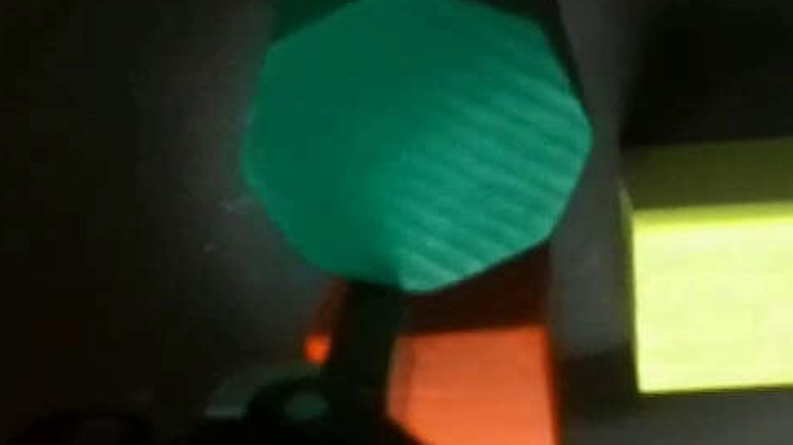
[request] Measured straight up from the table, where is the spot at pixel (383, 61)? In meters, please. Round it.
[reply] It's 0.05 metres up.
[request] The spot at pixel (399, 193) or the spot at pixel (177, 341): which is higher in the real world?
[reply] It's the spot at pixel (399, 193).
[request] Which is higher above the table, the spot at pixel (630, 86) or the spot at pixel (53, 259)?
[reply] It's the spot at pixel (53, 259).
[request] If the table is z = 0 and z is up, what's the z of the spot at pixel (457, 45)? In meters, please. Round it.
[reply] Its height is 0.05 metres.
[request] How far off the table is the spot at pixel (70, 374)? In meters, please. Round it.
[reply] It's 0.03 metres up.
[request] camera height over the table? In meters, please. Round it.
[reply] The camera is at 0.16 metres.
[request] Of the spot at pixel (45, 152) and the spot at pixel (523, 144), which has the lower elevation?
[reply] It's the spot at pixel (45, 152).
